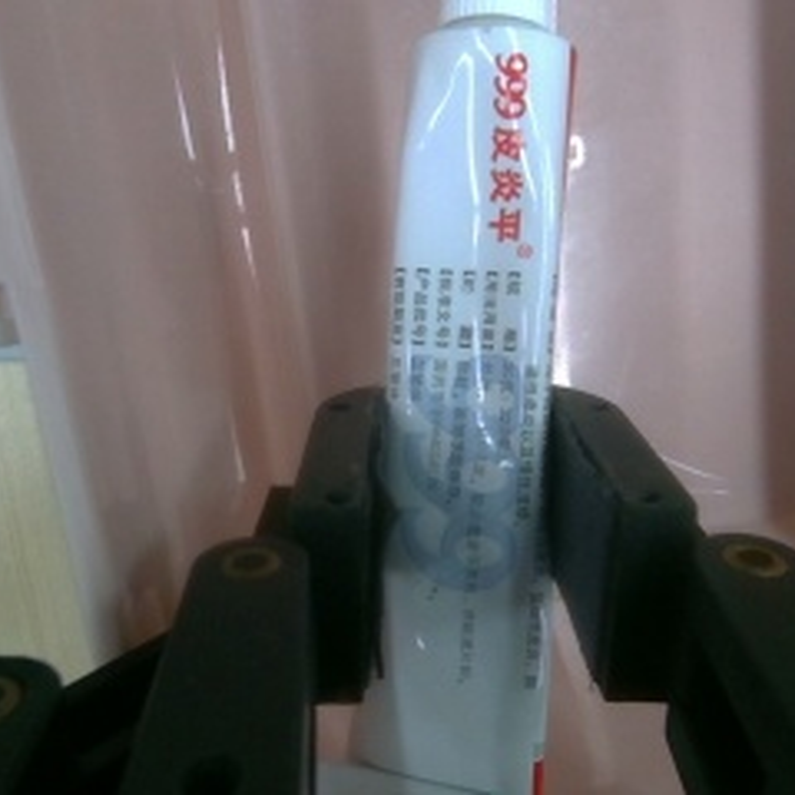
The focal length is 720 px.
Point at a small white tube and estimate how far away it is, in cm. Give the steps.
Location: (452, 717)
Edge pixels: (389, 392), (548, 398)
Size in the image = √((548 - 389)² + (398 - 392)²) = 159 px
Physical size ≈ 1.7 cm
Distance from the camera = focal length · physical size / size in the image = 720 · 1.7 / 159 = 7.7 cm
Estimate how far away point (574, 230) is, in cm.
18.1
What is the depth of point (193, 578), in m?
0.062
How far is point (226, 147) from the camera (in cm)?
17.4
